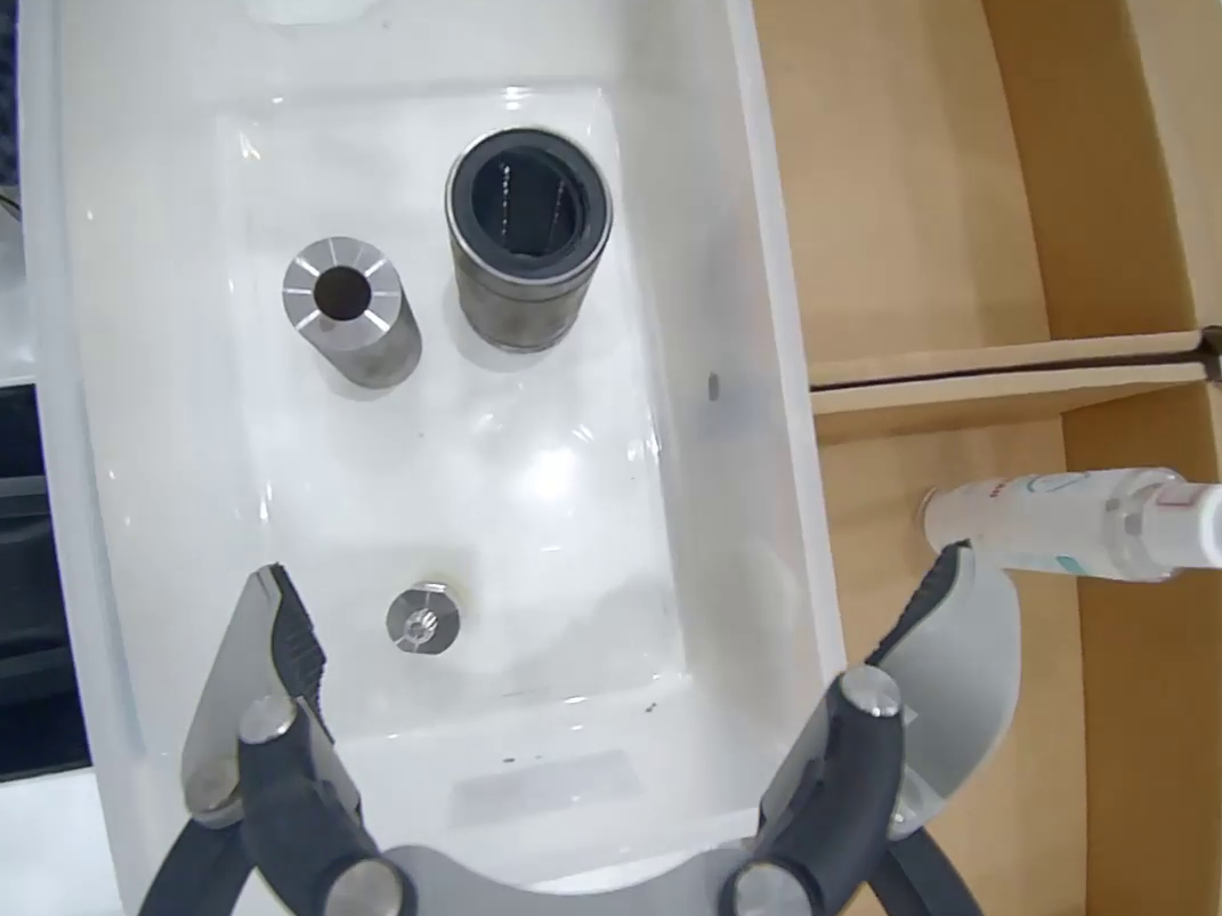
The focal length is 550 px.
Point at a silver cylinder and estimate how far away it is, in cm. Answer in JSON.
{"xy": [527, 202], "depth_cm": 18.5}
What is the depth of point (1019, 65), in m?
0.254
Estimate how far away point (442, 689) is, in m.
0.235
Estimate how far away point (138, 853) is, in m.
0.125
